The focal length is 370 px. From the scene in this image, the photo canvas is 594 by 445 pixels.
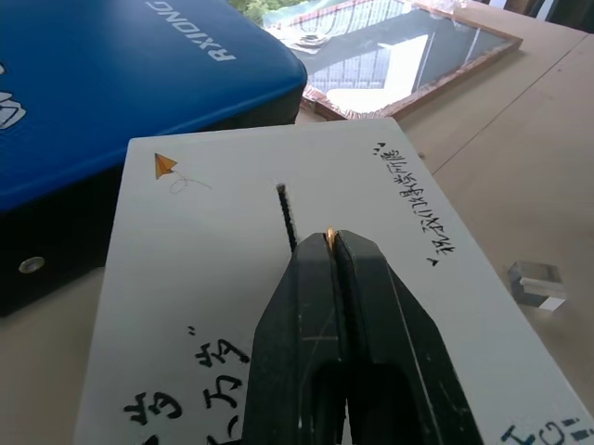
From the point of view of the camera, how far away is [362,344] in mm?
60

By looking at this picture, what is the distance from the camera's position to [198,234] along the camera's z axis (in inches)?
4.60

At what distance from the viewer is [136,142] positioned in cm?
14.4

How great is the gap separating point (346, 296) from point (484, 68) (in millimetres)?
487

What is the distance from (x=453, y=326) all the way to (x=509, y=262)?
17.4 centimetres

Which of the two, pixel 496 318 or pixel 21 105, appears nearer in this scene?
pixel 496 318

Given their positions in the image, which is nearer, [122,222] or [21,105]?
[122,222]

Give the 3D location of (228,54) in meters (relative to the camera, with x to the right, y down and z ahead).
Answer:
(-0.048, -0.113, 0.244)

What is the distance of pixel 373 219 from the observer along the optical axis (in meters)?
0.127

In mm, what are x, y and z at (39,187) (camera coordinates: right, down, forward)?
(-114, -15, 157)

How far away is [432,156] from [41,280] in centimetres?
30.4

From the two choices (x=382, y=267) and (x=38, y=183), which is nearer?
(x=382, y=267)

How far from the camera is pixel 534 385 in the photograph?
0.095 metres

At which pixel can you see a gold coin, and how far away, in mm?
(329, 235), 101 mm

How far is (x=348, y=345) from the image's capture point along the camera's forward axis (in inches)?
2.47

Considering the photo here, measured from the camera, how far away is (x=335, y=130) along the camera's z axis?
0.158m

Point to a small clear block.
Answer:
[536,282]

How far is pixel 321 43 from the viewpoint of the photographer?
0.450m

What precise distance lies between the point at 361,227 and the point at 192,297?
59 millimetres
